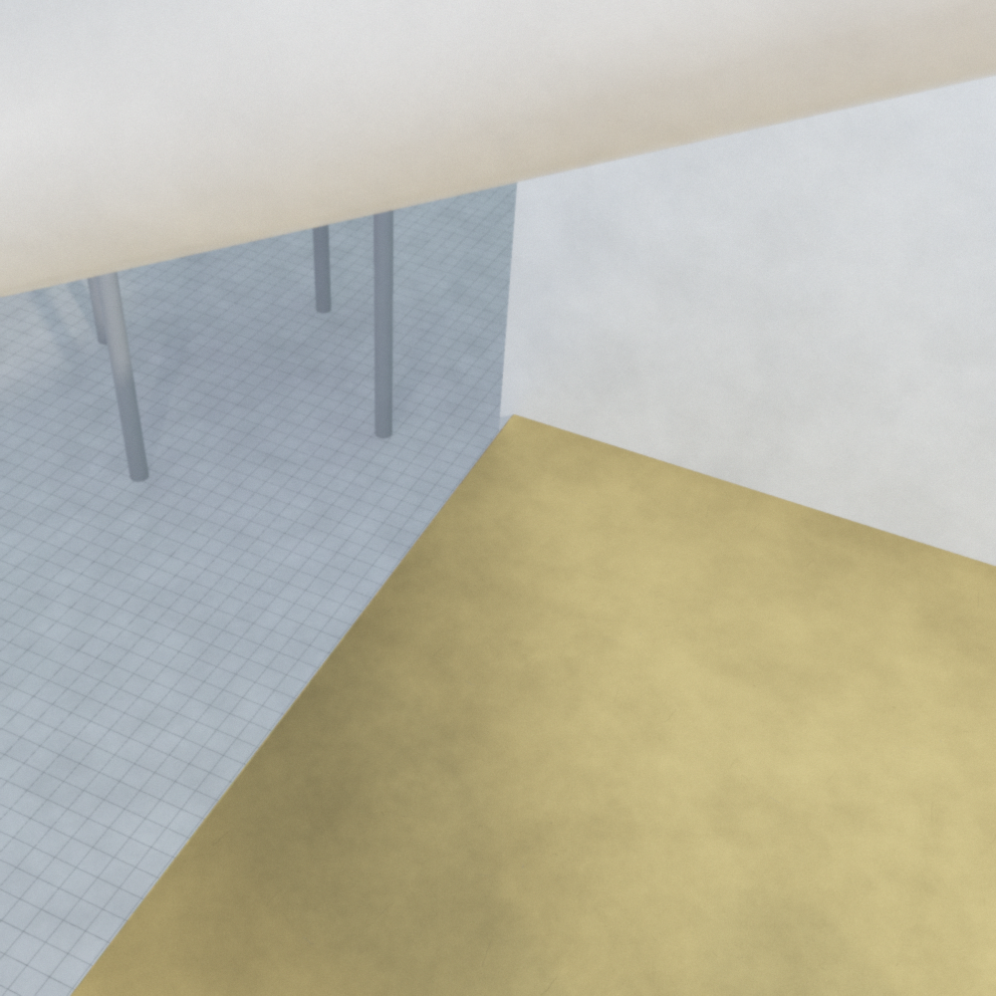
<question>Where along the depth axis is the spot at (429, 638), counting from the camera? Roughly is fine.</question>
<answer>80 cm</answer>
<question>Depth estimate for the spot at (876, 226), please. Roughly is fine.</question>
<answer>78 cm</answer>
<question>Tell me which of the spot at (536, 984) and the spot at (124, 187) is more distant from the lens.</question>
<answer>the spot at (536, 984)</answer>
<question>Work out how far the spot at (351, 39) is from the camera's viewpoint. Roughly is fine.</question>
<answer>19 cm</answer>
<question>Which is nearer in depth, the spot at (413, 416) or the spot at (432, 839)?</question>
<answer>the spot at (432, 839)</answer>
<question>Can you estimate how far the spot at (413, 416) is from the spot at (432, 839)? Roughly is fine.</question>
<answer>139 cm</answer>
